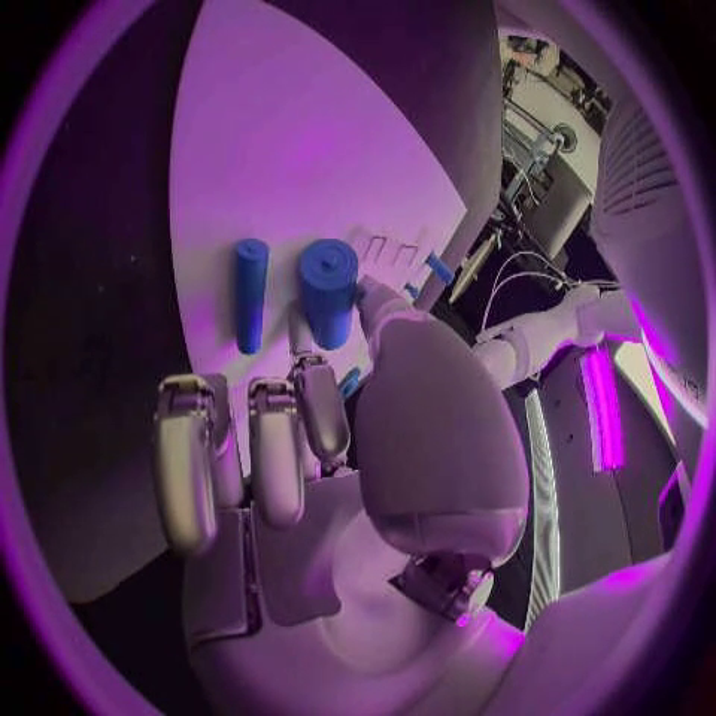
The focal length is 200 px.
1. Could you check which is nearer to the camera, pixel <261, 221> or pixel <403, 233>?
pixel <261, 221>
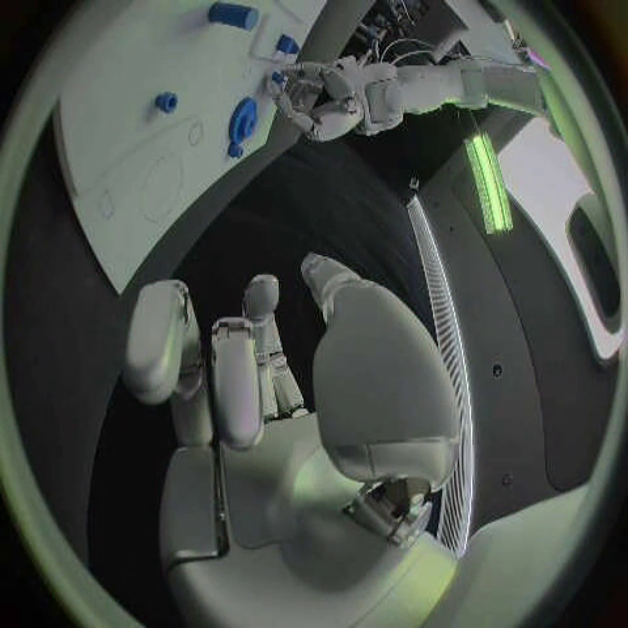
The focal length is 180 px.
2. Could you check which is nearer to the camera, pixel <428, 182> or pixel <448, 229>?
pixel <448, 229>
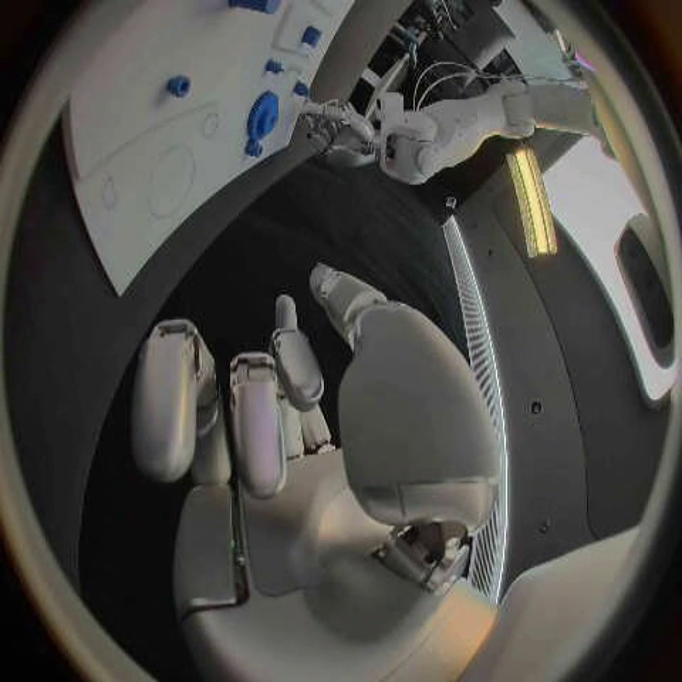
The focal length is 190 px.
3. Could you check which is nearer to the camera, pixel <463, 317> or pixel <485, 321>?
pixel <485, 321>
